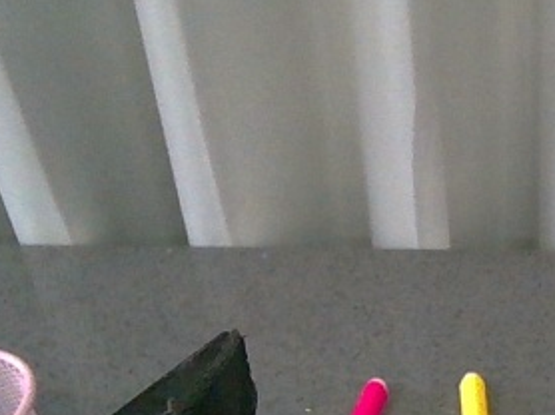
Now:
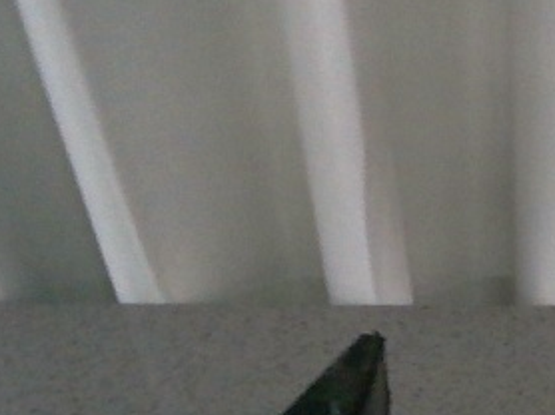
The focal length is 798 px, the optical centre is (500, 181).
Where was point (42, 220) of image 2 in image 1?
[127, 173]
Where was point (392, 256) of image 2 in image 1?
[433, 203]
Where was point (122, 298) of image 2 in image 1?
[195, 241]
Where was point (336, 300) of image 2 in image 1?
[383, 244]
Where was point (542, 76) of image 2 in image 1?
out of view
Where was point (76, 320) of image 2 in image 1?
[156, 258]
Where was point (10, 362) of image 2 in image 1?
[103, 288]
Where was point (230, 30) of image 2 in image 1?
[302, 3]
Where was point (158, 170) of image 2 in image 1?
[236, 123]
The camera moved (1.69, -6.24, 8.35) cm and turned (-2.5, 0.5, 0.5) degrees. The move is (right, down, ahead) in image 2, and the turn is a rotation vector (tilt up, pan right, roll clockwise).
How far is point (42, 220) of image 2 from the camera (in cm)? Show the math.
In image 1: (127, 173)
Lens distortion: small
With the camera's turn undone = (127, 173) rotated by (2.5, -0.5, -0.5) degrees = (118, 141)
Disparity in y = 141 - 220 = -79 px
Pixels from centre = 141 - 181 = -40 px
Depth = (focal length * move down - pixels from centre * move ahead) / disparity = (798 * (-6.24) - (-40) * 8.35) / (-79) = (-4979.52 - (-334)) / (-79) = -4645.52 / (-79) = 58.8 cm
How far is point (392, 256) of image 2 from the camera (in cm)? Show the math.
In image 1: (433, 203)
Lens distortion: small
With the camera's turn undone = (433, 203) rotated by (2.5, -0.5, -0.5) degrees = (426, 169)
Disparity in y = 169 - 256 = -87 px
Pixels from centre = 169 - 181 = -12 px
Depth = (focal length * move down - pixels from centre * move ahead) / disparity = (798 * (-6.24) - (-12) * 8.35) / (-87) = (-4979.52 - (-100.2)) / (-87) = -4879.32 / (-87) = 56.1 cm
